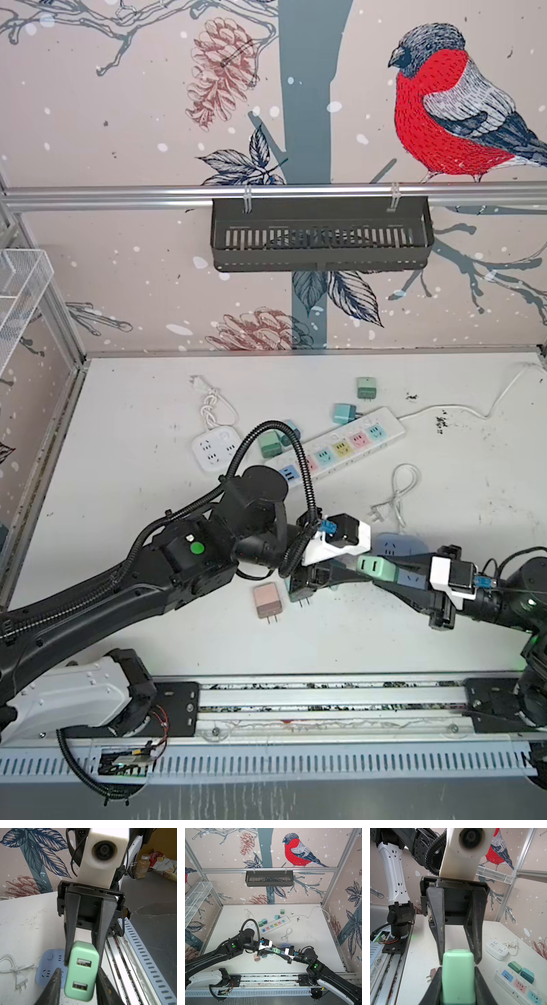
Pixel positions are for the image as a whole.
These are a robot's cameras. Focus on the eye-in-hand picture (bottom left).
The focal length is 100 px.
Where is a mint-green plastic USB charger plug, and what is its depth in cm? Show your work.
Location: (81, 975)
Opposite edges: (67, 968), (96, 973)
Size in the image = √((96 - 67)² + (973 - 968)²) = 29 px
True size ≈ 2.5 cm
Distance from the camera = focal length × true size / size in the image = 100 × 2.5 / 29 = 8.6 cm
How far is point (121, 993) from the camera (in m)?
0.261
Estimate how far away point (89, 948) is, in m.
0.090
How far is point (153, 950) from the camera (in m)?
0.321
